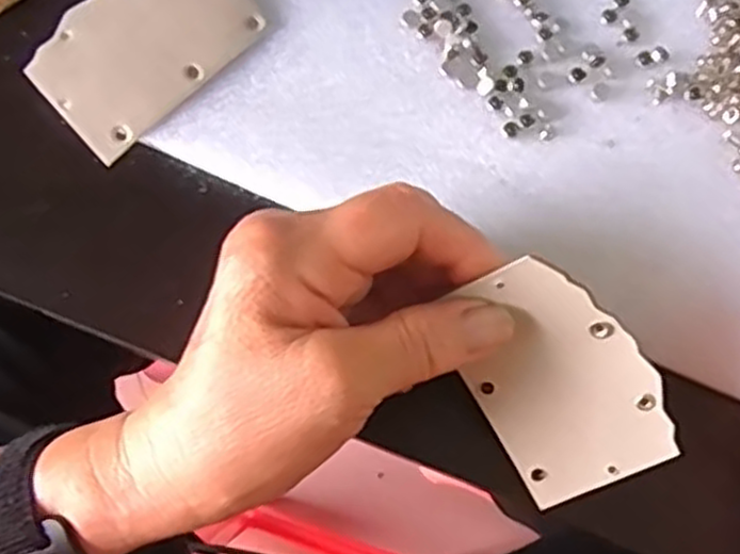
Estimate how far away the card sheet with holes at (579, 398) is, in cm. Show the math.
Opposite edges: (495, 269), (620, 481)
Real size ≈ 8.1 cm
Size in pixels = √((620 − 495)² + (481 − 269)²) = 246 px
Focal length ≈ 800 px
Distance from the camera = focal length × real size / size in pixels = 800 × 8.1 / 246 = 26.3 cm
